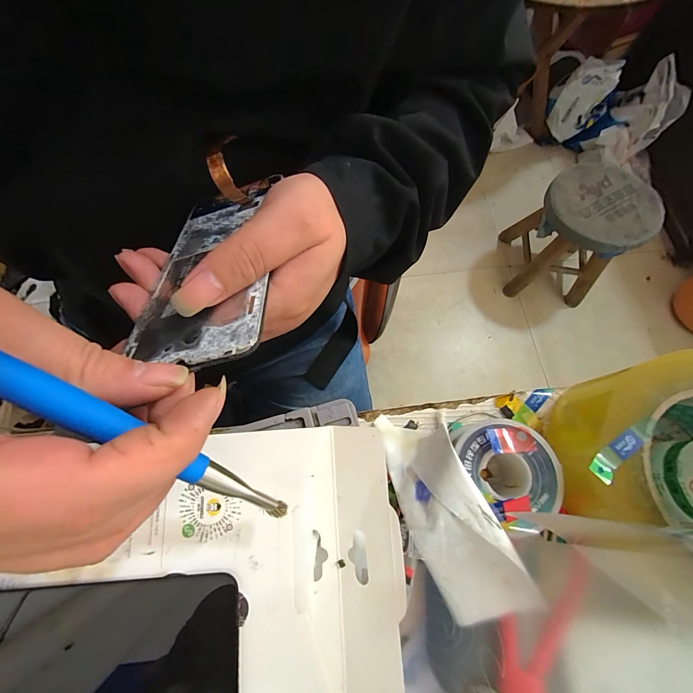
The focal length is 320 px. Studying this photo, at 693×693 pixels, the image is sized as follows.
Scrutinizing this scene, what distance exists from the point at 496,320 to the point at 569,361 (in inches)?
10.73

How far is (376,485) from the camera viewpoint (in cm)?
15.5

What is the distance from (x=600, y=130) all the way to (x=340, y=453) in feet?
4.919

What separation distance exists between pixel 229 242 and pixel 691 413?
272mm

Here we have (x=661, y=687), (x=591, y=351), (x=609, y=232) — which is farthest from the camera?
(x=591, y=351)

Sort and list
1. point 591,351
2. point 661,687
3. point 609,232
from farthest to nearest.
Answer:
point 591,351
point 609,232
point 661,687

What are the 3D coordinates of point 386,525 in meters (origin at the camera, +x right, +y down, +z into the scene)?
(0.018, 0.082, 0.148)

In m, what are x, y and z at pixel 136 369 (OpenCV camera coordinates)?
(-0.077, 0.008, 0.118)

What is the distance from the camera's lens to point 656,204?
0.797 metres

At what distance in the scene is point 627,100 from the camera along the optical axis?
1036mm

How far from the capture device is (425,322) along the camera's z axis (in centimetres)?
100.2

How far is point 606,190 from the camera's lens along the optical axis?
80.4 centimetres

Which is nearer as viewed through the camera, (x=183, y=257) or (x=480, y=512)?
(x=480, y=512)

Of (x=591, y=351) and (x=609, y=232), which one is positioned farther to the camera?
(x=591, y=351)

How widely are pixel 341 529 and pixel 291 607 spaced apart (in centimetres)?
4.0

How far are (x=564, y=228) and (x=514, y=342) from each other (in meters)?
0.341

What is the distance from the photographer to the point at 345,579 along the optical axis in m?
0.152

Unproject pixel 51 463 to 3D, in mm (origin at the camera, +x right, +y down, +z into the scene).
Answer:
(-70, 28, 76)

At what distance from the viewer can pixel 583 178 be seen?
0.808 m

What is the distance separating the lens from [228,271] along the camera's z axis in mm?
141

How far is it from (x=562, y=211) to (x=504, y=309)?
0.330 metres

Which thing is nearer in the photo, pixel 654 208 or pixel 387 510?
pixel 387 510

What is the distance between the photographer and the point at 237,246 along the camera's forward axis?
14.0cm
